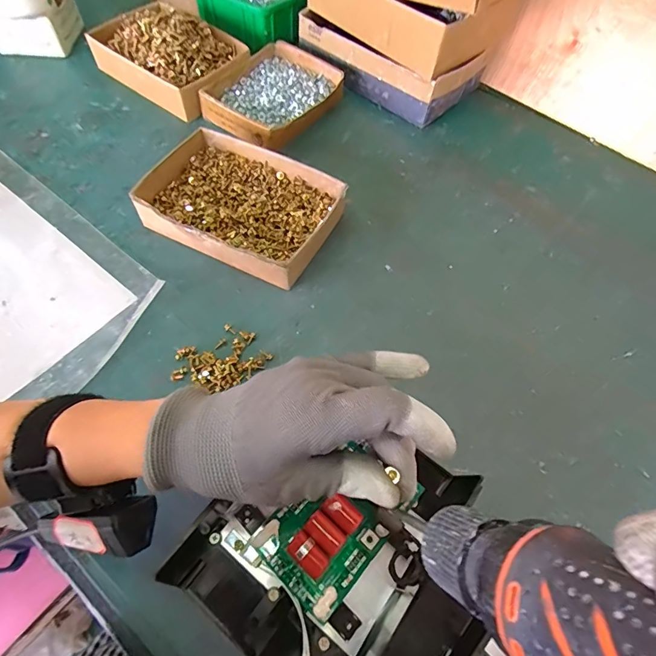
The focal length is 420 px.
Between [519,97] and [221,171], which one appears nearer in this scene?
[221,171]

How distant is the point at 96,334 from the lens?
0.43 metres

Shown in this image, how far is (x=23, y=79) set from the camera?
0.62 meters

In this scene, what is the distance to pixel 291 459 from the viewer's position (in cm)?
19.5

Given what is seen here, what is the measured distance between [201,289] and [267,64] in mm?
401

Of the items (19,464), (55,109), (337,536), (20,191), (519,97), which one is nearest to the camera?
(19,464)

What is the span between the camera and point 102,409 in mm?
245

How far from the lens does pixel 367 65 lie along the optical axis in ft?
2.01

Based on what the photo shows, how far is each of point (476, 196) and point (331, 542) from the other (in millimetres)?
468

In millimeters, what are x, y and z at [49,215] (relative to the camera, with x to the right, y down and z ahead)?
(-334, -134, 499)

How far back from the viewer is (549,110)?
2.194ft

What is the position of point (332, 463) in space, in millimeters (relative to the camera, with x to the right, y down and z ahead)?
(2, 68, 210)

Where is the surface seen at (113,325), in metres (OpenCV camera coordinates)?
(-0.222, -0.002, 0.432)

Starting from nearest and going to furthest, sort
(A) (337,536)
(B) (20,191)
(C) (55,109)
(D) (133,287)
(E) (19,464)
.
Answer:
(E) (19,464) < (A) (337,536) < (D) (133,287) < (B) (20,191) < (C) (55,109)

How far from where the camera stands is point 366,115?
62.4 centimetres

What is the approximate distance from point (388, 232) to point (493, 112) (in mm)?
332

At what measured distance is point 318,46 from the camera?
65.1cm

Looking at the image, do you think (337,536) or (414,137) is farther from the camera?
(414,137)

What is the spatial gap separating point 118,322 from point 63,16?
551 millimetres

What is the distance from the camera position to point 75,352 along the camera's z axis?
16.33 inches

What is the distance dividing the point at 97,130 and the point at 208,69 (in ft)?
0.59

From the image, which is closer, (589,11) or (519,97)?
(589,11)
